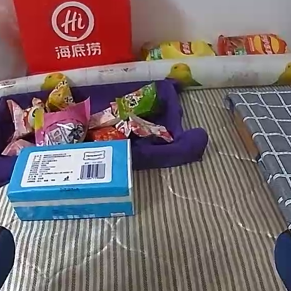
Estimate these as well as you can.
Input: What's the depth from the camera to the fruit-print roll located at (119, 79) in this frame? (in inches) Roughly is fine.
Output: 23 inches or so.
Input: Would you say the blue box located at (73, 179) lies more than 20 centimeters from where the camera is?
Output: yes
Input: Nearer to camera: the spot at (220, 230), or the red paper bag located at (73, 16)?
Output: The spot at (220, 230) is closer.
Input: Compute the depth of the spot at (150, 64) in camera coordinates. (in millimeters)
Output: It's roughly 595 millimeters from the lens.
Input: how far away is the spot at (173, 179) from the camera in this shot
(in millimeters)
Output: 441 millimeters.
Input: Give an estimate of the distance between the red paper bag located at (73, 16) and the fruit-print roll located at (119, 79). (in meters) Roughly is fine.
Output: ~0.16 meters
